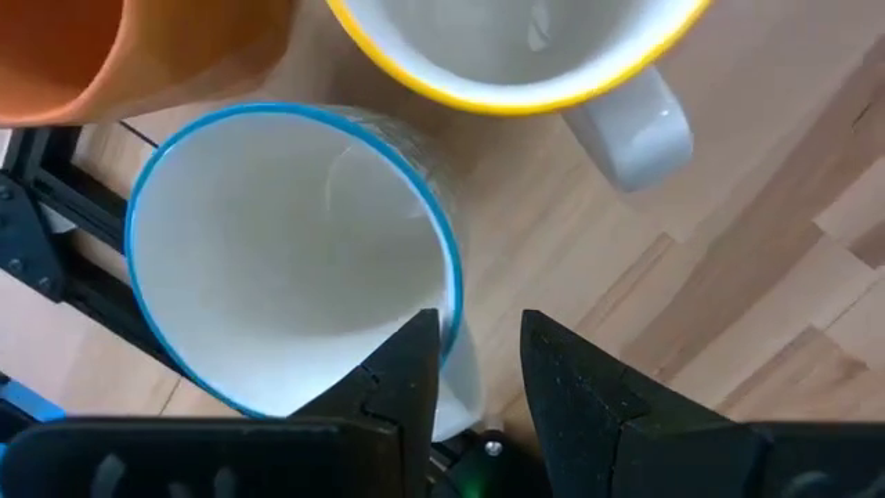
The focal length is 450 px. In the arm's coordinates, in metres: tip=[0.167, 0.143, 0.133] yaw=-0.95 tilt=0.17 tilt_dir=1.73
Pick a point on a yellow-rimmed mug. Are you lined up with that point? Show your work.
Yellow-rimmed mug: pixel (526, 56)
Going straight down, the gripper lands at: (504, 217)
Offset right in the image: about 0.008 m
Offset up in the image: about 0.077 m
Image right, in the arm's axes = (cos(yaw), sin(yaw)) = (cos(-0.95), sin(-0.95)) = (0.582, -0.813)
Image up, in the arm's axes = (-sin(yaw), cos(yaw)) = (0.813, 0.582)
Move = offset right * image right + offset up * image up = 0.008 * (0.582, -0.813) + 0.077 * (0.813, 0.582) = (0.067, 0.038) m
Target = tip + move = (0.167, 0.143) + (0.067, 0.038) = (0.234, 0.181) m
Distance to move = sqrt(0.067^2 + 0.038^2) = 0.077 m
Lined up (within 0.02 m)? 0.077 >= 0.02, so no
